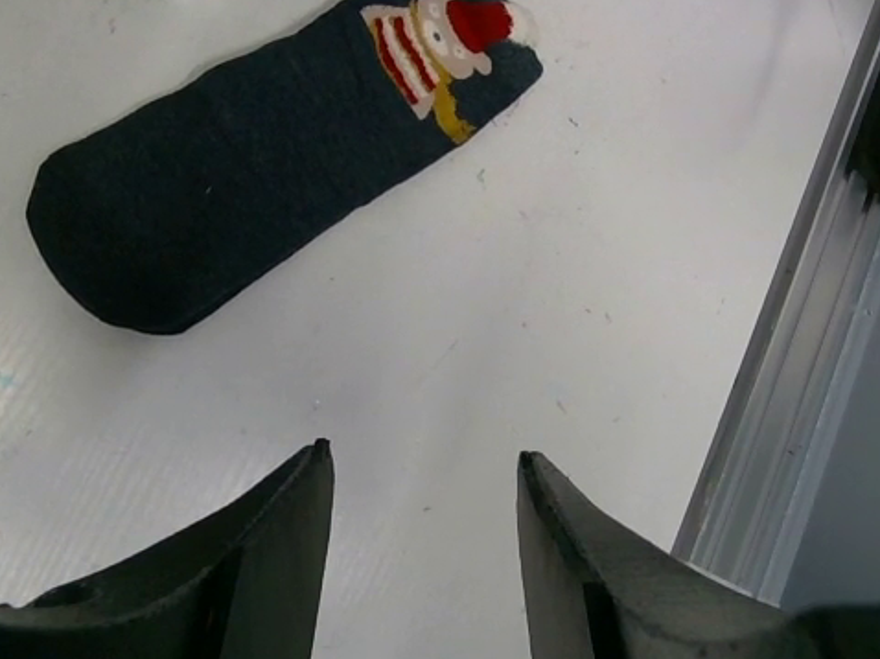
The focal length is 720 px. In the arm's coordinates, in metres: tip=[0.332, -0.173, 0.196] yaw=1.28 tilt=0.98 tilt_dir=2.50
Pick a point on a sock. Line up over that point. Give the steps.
Sock: at (162, 212)
Where the gripper would land: (249, 421)
Gap right in the picture ≈ -0.038 m
Gap up in the picture ≈ 0.086 m
Picture right, in the arm's axes = (cos(yaw), sin(yaw)) = (cos(1.28), sin(1.28)) = (0.287, 0.958)
Picture up, in the arm's axes = (-sin(yaw), cos(yaw)) = (-0.958, 0.287)
Move = gap right × picture right + gap up × picture up = -0.038 × (0.287, 0.958) + 0.086 × (-0.958, 0.287) = (-0.093, -0.012) m
Goal = tip + move = (0.332, -0.173) + (-0.093, -0.012) = (0.239, -0.185) m
Distance to move = √((-0.093)² + (-0.012)²) = 0.094 m
Lined up before moving (within 0.02 m)? 0.094 ≥ 0.02, so no
